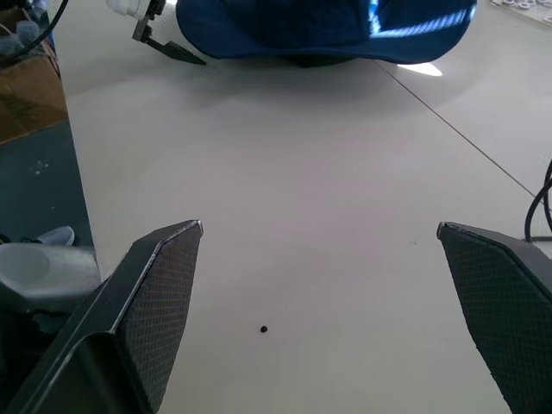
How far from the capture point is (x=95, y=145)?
0.356 meters

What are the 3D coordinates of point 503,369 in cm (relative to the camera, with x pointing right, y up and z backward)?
(5.0, -3.5, -7.3)

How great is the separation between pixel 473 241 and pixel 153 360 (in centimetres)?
8.0

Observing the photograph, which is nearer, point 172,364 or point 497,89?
point 172,364

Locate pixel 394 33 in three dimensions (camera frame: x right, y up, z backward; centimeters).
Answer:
(13.7, 19.3, -37.5)

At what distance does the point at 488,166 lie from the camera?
32.1cm

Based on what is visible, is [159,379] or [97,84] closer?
[159,379]

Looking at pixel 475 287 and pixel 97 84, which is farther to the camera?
pixel 97 84

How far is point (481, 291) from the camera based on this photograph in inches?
3.20

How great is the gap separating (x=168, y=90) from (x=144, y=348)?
388 mm

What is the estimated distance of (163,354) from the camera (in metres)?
0.071

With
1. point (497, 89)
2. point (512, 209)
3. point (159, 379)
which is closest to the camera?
point (159, 379)

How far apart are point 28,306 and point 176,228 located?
45.9 cm

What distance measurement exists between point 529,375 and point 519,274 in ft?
0.063

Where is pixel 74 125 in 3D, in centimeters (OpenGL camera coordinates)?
(-22.2, 9.2, -38.0)

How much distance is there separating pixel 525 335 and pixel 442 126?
0.341m

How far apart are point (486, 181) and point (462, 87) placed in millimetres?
152

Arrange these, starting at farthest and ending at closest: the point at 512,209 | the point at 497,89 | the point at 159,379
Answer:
the point at 497,89, the point at 512,209, the point at 159,379

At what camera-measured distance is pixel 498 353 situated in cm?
7.5

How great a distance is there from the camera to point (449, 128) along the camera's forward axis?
35.8 cm

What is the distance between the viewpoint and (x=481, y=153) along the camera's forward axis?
332mm

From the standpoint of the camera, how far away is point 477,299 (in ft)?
0.272

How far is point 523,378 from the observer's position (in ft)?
0.219
